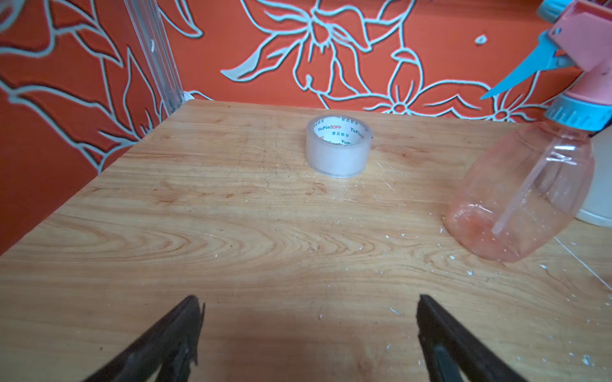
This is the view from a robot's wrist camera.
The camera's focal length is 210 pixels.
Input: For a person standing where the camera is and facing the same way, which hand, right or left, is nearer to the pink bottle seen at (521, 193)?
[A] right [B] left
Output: A
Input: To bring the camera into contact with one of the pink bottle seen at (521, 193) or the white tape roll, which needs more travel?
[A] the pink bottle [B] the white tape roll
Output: B
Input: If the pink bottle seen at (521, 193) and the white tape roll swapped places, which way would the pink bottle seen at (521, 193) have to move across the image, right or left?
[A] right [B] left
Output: B
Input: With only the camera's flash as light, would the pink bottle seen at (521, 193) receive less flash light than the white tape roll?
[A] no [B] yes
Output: A
